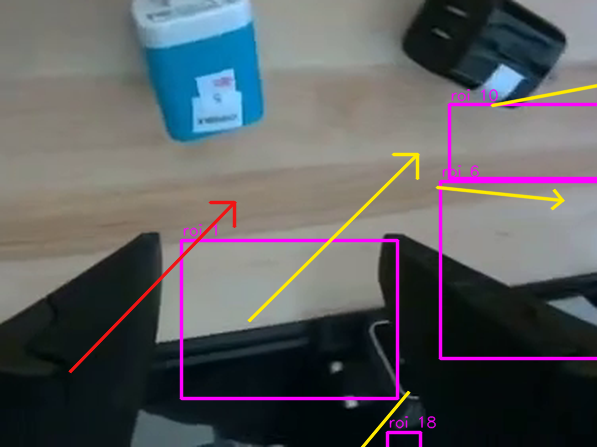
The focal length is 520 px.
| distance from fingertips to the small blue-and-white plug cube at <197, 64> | 0.061 m |
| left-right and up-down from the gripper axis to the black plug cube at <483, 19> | 0.071 m to the right / 0.044 m up |
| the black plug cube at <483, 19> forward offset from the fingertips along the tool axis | 0.072 m |
